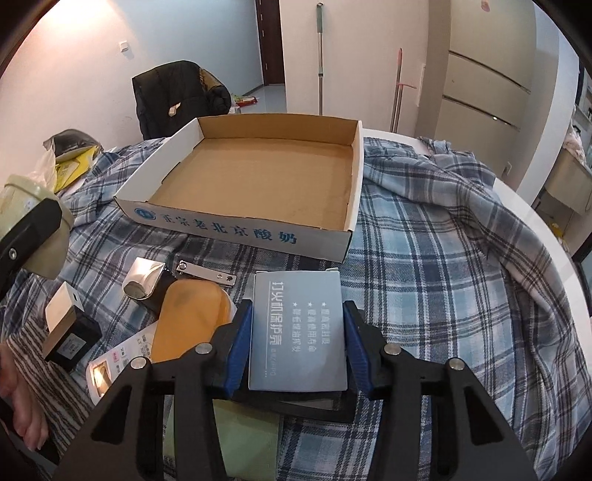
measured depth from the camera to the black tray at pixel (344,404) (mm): 94
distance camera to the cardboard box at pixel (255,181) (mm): 239
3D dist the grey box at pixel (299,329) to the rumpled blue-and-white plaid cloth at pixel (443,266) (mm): 140
